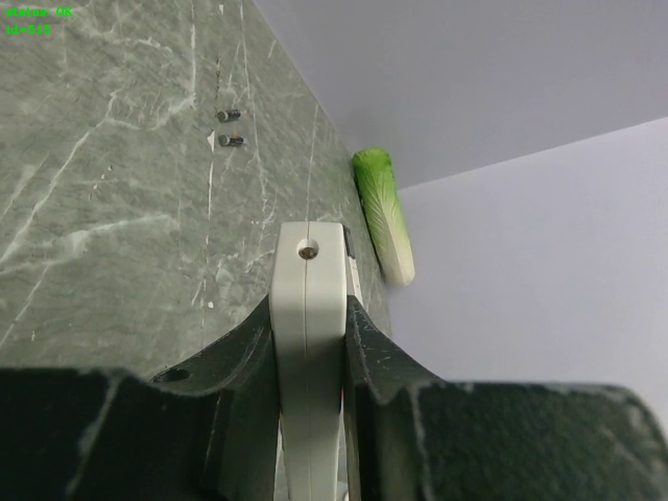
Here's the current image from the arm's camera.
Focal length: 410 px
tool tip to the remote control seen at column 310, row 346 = 3.6 cm
